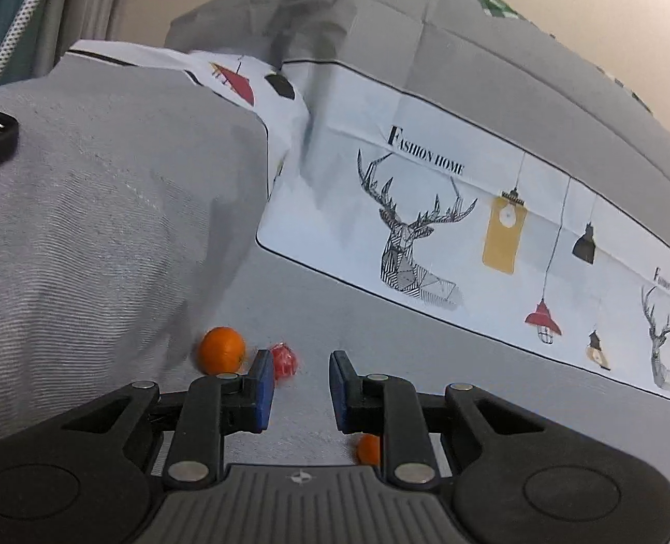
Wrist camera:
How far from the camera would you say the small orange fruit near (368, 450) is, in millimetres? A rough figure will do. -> Looks like 249 mm.
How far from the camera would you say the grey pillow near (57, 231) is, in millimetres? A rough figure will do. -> Looks like 110 mm.
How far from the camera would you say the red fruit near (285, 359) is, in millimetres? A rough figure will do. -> Looks like 281 mm.
